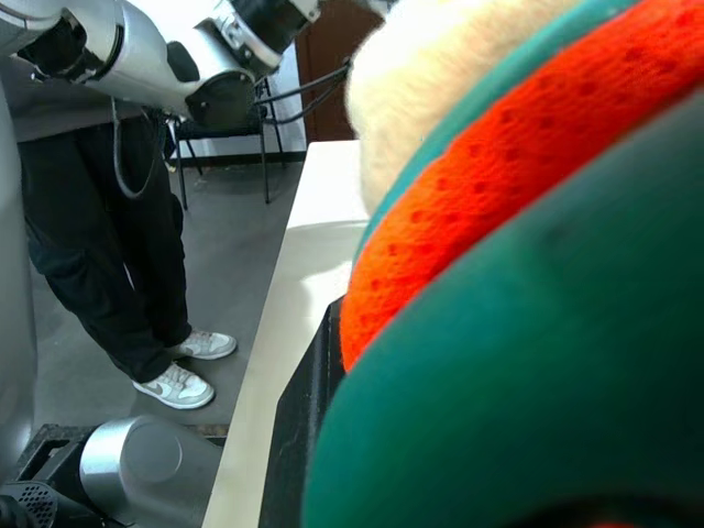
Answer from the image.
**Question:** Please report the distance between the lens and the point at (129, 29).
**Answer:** 28.2 cm

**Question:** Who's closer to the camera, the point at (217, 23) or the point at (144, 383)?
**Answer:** the point at (217, 23)

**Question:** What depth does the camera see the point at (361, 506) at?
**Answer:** 6.1 cm

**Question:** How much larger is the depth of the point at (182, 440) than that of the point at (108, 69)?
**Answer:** 10.9 cm

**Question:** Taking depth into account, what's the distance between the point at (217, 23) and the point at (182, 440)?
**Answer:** 35.3 cm

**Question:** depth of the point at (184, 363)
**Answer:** 122.3 cm

